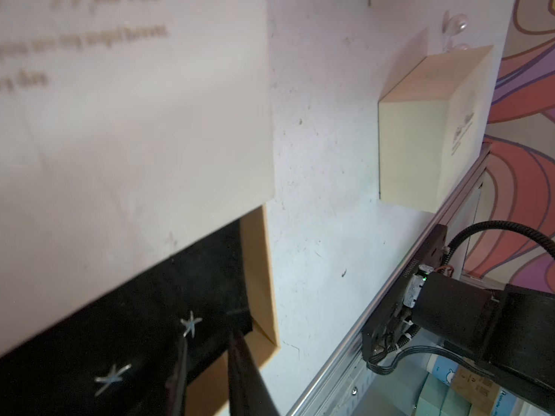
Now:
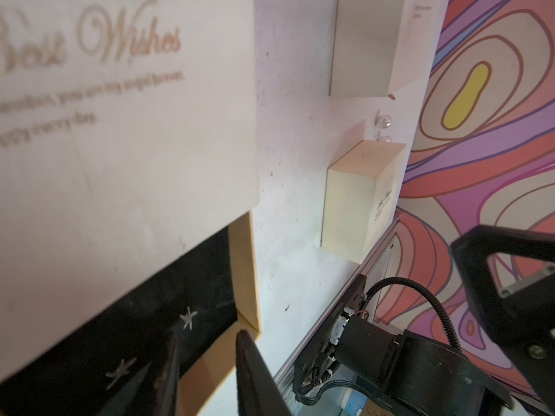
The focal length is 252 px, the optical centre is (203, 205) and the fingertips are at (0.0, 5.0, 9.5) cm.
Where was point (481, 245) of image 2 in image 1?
out of view
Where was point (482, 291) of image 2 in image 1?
out of view
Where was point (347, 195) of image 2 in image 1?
[408, 131]
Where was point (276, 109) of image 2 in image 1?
[295, 39]
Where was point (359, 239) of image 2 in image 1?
[430, 184]
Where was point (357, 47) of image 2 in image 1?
out of view
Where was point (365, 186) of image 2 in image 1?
[432, 115]
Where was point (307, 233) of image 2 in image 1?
[360, 185]
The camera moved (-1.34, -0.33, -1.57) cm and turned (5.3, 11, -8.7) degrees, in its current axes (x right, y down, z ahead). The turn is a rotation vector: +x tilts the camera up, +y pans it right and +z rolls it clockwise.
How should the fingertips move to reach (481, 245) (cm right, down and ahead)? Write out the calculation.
Match in image 1: out of view, so can't triangulate
Estimated depth ≈ 11.4 cm
Right of the camera = (x - centre x) * depth / focal length = (481 - 203) * 11.4 / 252 = 12.6 cm
Down from the camera = (y - centre y) * depth / focal length = (245 - 205) * 11.4 / 252 = 1.8 cm
Offset = (right, down, depth) - fingertips = (12.6, 1.8, 11.4) - (0.0, 5.0, 9.5) = (12.6, -3.2, 1.9) cm
Would closing now pinch that exact spot? no
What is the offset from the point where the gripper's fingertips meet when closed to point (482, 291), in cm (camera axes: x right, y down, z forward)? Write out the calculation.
Match in image 1: out of view, so can't triangulate
Estimated depth ≈ 12.4 cm
Right of the camera ≈ 13.8 cm
Down from the camera ≈ 4.0 cm
Offset = (right, down, depth) - fingertips = (13.8, 4.0, 12.4) - (0.0, 5.0, 9.5) = (13.8, -1.0, 2.9) cm
Would closing now pinch that exact spot? no
